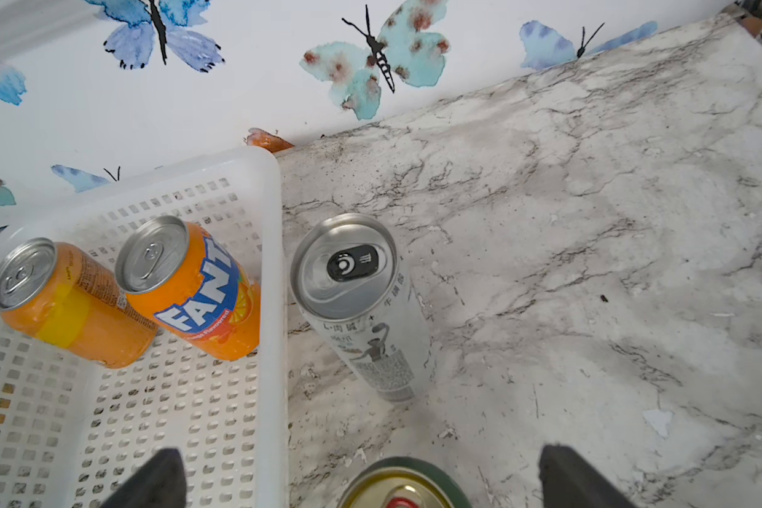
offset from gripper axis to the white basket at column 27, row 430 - Left 25.1 cm, down 17.5 cm.
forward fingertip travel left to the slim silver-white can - 10.0 cm.
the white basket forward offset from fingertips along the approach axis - 15.7 cm.
